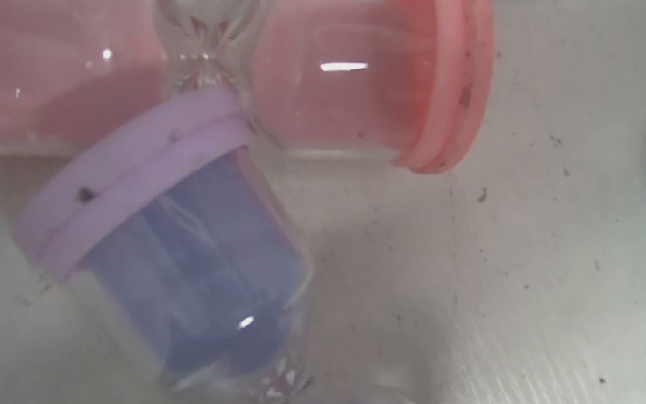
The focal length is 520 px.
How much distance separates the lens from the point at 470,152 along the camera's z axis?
0.462ft

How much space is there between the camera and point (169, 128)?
8.4 centimetres

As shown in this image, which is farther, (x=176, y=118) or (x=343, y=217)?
(x=343, y=217)

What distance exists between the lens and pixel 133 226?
0.279 ft

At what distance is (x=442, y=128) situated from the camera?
10.6cm

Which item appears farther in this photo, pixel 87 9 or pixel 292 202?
pixel 292 202

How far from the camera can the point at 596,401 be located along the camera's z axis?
0.145 meters

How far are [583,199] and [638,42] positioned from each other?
0.162 feet

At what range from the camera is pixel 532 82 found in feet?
0.484

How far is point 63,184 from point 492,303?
0.349ft

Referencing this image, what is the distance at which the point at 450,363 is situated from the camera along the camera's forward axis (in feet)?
0.443

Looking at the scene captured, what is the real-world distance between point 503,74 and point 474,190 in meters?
0.032

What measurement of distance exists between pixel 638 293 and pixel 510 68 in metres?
0.068

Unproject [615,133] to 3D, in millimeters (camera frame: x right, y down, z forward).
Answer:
(82, -19, 153)

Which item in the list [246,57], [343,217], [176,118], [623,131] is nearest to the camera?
[176,118]

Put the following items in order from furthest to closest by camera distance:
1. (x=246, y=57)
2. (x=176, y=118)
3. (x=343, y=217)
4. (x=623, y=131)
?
1. (x=623, y=131)
2. (x=343, y=217)
3. (x=246, y=57)
4. (x=176, y=118)

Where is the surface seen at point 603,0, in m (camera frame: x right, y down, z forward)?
(0.082, -0.056, 0.156)

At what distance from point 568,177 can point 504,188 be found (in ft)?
0.066

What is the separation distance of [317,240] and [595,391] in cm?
8.3

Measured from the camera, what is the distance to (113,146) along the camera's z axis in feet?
0.269

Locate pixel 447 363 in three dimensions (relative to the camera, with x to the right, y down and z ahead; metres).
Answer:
(0.031, 0.037, 0.135)

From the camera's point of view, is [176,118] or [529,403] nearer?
[176,118]

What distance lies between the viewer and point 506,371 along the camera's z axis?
0.456 ft
